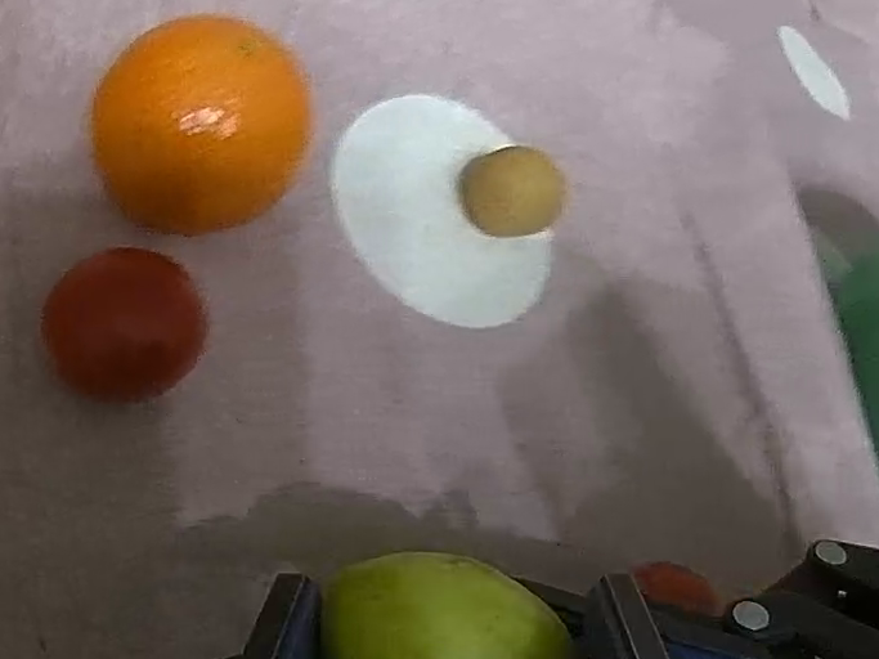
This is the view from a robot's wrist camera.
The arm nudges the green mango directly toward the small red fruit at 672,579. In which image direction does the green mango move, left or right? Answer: right
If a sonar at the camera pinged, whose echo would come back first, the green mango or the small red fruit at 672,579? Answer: the green mango
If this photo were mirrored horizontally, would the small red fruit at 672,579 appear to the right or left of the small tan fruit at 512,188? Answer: left
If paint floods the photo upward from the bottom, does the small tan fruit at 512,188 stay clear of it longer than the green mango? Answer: yes
